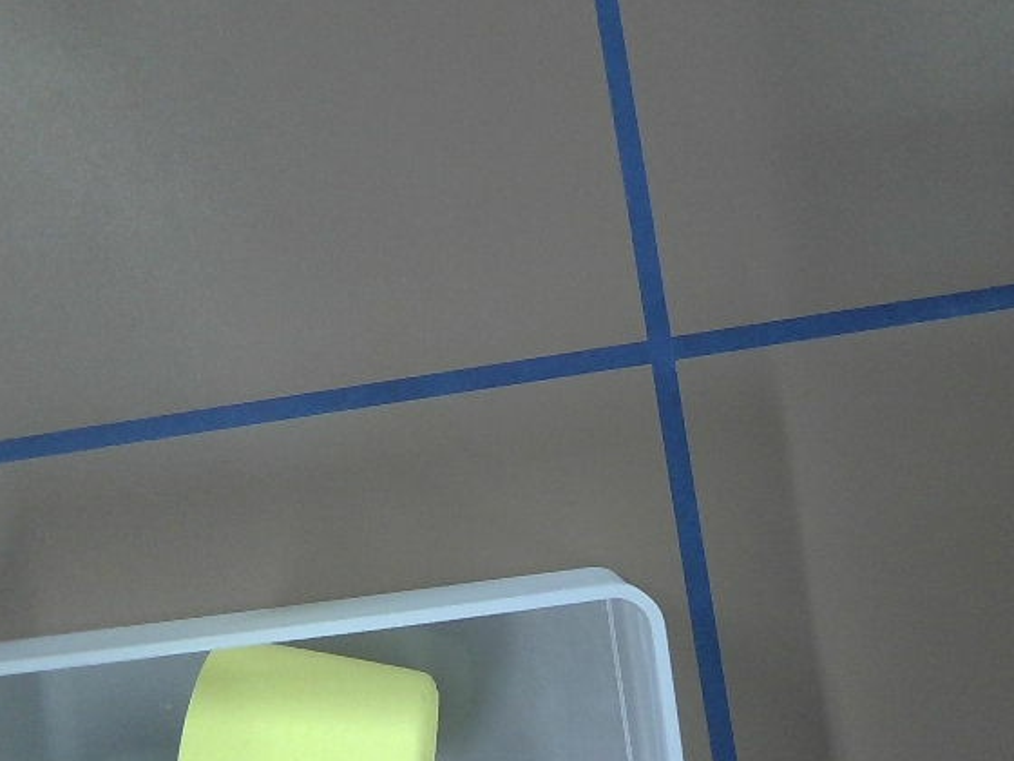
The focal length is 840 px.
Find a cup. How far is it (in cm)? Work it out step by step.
Location: (308, 743)
Opposite edges: (181, 747), (433, 747)
Apparent size = 433 − 181 = 252 px
Actual size ≈ 8.7 cm
Depth = focal length × actual size ÷ apparent size = 840 × 8.7 ÷ 252 = 29.0 cm
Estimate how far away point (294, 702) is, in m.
0.305
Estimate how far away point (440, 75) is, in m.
0.364
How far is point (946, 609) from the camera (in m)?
0.344
